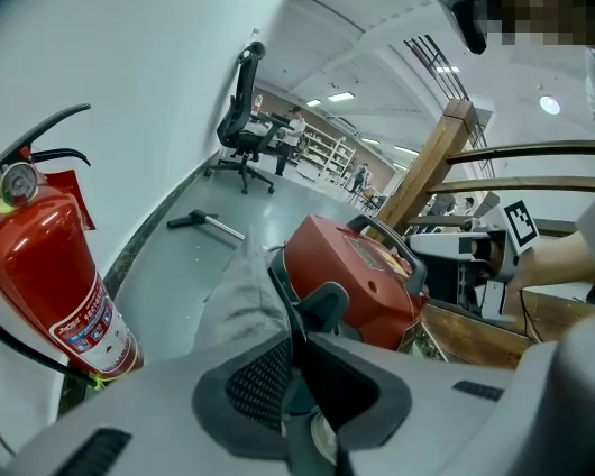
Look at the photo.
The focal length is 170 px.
How far back from the lens is the spot at pixel (175, 351)? Answer in cm. Answer in JSON.
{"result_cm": 31.5}
Based on this photo, what's the distance between the spot at pixel (355, 127) and the spot at pixel (175, 351)? Answer in cm. Answer in JSON.
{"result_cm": 689.9}
how far away is the spot at pixel (430, 254) from the camera in this shot
Answer in cm. Answer in JSON.
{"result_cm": 16.8}
How far is the spot at pixel (167, 317) from the spot at pixel (146, 268)? Answer in cm. Answer in JSON.
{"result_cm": 20.2}
